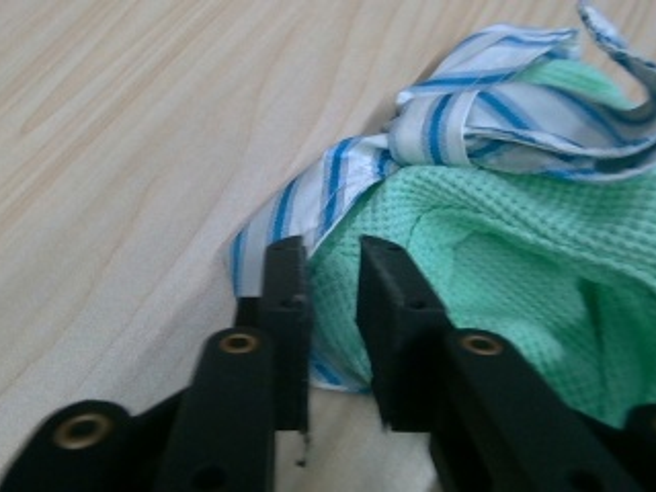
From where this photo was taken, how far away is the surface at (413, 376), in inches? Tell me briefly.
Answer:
From the lens, the surface at (413, 376) is about 3.1 in away.
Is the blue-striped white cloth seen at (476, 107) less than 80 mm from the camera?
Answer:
no
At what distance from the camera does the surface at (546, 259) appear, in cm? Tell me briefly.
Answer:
In this image, the depth of the surface at (546, 259) is roughly 12.4 cm.
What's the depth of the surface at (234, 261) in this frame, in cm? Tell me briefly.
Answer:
From the lens, the surface at (234, 261) is about 12.4 cm away.
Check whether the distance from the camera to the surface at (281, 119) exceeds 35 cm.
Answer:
no
